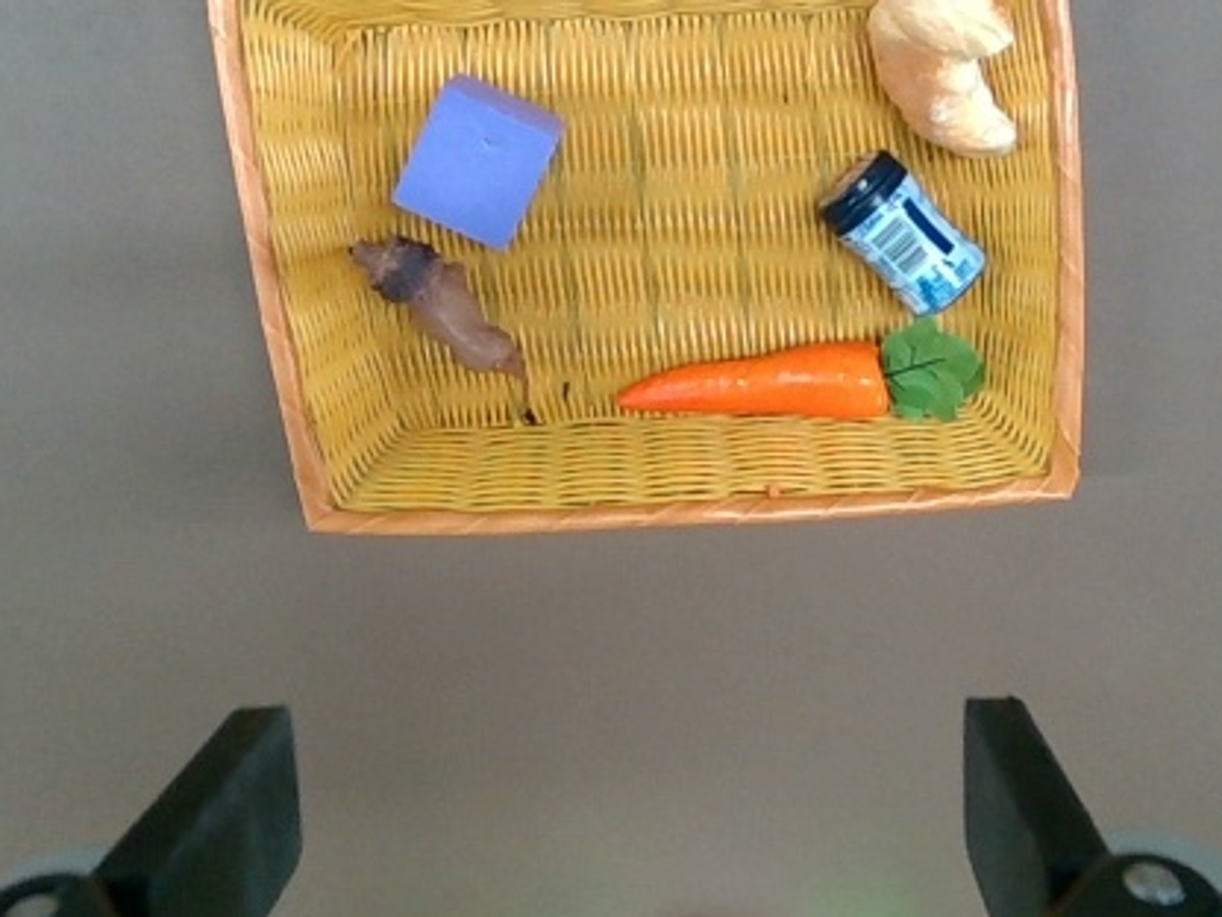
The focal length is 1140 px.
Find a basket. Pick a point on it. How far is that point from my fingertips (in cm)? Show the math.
Where the fingertips would meet: at (634, 718), depth: about 16.4 cm
Basket: at (697, 63), depth: about 57.7 cm
Forward = object depth - fingertip depth = 57.7 - 16.4 = 41.3 cm
Right of the fingertips: about 0.5 cm
Down from the fingertips: about -18.2 cm
Distance = sqrt(forward^2 + right^2 + down^2) = sqrt(41.3^2 + 0.5^2 + (-18.2)^2) = 45.1 cm
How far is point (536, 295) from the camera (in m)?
0.604
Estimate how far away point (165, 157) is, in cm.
59.5
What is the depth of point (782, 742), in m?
0.660
